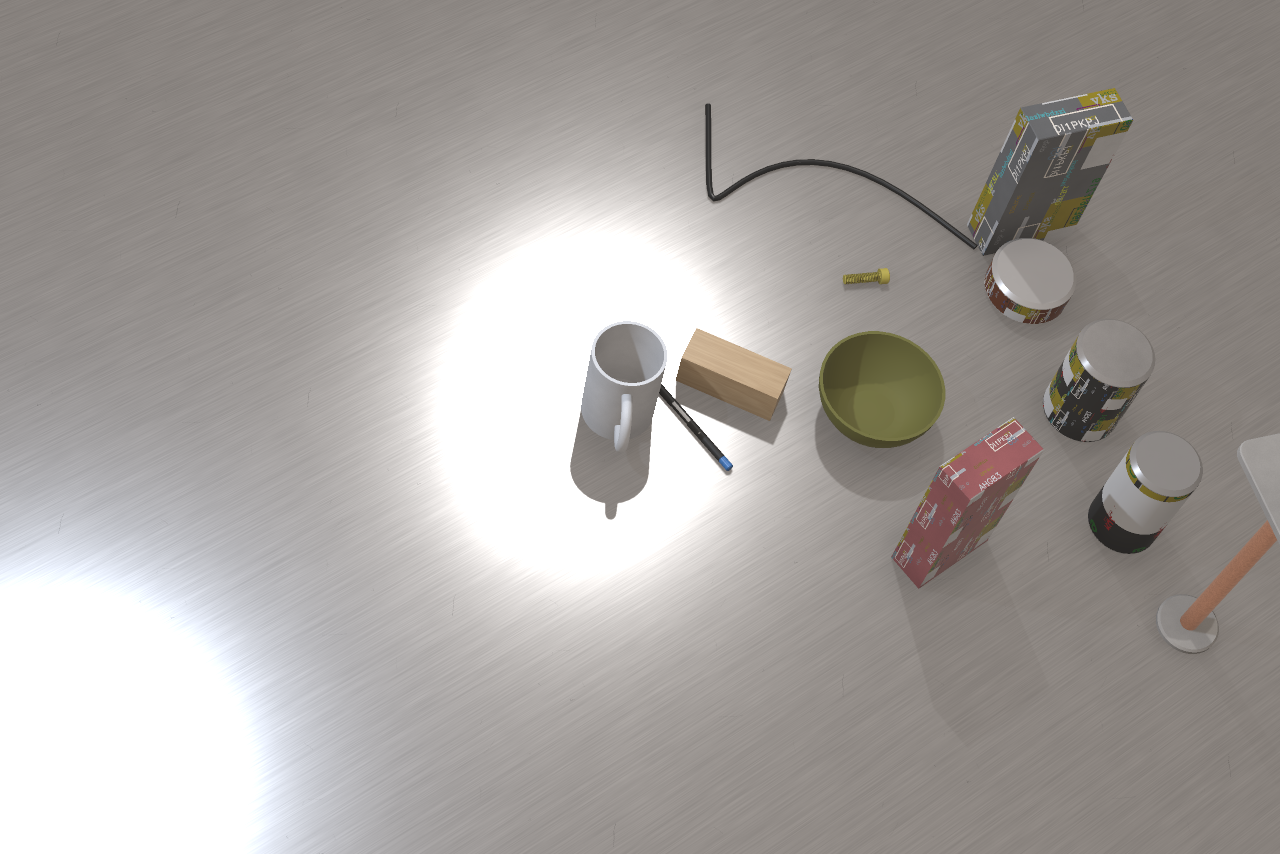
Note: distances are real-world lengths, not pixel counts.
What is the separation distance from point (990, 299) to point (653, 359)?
37.2cm

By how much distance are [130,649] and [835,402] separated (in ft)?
2.21

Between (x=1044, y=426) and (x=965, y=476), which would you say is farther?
(x=1044, y=426)

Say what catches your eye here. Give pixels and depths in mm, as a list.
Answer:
- can [1145,492]: 1652 mm
- bowl [881,389]: 1800 mm

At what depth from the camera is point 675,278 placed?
6.039ft

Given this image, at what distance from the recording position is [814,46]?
2.01m

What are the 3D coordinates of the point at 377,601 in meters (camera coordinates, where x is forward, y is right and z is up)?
(1.633, -0.227, -0.151)

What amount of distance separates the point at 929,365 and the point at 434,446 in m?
0.47

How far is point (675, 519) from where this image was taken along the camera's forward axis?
1.71 m

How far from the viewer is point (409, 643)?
161.7 centimetres

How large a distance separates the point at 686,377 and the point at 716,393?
1.25 inches

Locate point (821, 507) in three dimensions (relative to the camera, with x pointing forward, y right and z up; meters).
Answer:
(1.733, 0.166, -0.074)

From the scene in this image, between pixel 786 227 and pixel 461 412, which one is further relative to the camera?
pixel 786 227

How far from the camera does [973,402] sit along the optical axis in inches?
71.28

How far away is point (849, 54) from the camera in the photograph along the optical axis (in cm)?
201.3

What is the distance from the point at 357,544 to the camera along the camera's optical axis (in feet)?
5.44

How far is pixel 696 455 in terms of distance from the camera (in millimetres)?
1744

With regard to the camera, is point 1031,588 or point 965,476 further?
point 1031,588
